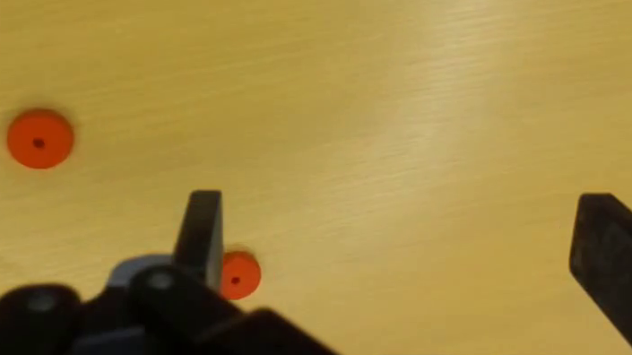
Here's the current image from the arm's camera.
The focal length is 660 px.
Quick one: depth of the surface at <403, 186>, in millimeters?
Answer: 482 millimeters
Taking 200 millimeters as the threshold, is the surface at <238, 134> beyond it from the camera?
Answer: yes
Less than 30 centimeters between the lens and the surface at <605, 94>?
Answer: no
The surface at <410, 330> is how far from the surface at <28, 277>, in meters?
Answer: 0.302 meters
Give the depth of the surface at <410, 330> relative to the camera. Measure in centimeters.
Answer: 55.9 centimeters
